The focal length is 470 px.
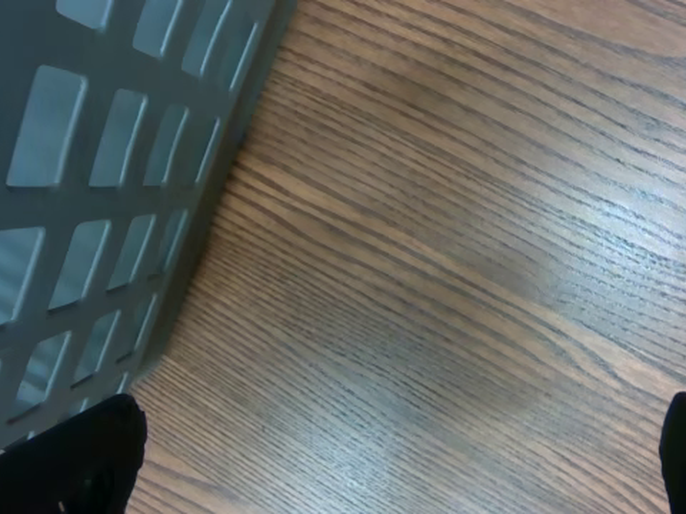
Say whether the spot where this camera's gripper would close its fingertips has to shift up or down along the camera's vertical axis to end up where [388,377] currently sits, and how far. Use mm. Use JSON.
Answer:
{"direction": "down", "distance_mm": 23}

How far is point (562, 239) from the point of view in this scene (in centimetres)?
19.2

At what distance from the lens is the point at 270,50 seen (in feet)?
0.70

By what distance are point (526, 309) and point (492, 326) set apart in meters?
0.02

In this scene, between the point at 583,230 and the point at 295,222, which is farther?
the point at 295,222

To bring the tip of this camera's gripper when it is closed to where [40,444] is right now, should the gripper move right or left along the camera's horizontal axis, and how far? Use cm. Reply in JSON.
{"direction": "left", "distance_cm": 5.8}

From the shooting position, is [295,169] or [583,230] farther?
[295,169]

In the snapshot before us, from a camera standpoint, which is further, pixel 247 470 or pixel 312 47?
pixel 247 470

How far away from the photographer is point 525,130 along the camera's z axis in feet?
0.63

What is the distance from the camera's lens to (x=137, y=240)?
0.617ft

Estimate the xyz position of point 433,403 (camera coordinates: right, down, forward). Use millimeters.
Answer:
(43, 69, 214)

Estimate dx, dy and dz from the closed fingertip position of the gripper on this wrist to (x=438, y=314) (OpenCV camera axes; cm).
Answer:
(3.5, -0.7, 11.5)

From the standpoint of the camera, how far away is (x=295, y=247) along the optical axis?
0.741 feet

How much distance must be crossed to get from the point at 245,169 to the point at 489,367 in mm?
148

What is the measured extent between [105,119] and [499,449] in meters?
0.20

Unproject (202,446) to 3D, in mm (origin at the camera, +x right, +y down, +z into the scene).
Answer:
(-73, 100, 252)

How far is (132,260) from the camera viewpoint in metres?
0.19

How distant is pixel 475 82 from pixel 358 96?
0.172 ft

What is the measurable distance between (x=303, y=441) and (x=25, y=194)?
165 mm

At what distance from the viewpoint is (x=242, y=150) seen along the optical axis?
0.751 feet

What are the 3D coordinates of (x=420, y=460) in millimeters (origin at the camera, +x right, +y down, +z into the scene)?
(38, 98, 219)

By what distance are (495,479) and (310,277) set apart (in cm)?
12.8

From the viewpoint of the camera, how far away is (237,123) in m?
0.22

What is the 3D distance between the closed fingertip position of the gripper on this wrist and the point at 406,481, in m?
0.15

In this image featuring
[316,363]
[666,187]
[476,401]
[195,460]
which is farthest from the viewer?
[195,460]

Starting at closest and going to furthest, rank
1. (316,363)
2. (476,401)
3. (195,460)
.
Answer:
(476,401)
(316,363)
(195,460)

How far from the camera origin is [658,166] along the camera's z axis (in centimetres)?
17.8
